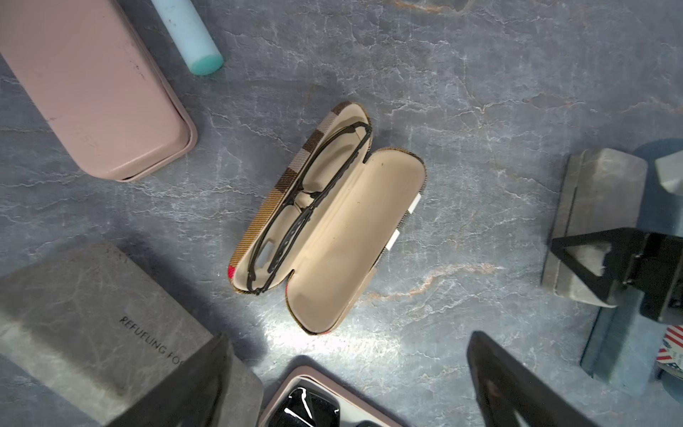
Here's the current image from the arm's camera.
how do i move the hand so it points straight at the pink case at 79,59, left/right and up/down 16.7 cm left and 9.9 cm up, roughly.
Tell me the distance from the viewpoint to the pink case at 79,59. Its depth is about 15.1 cm.
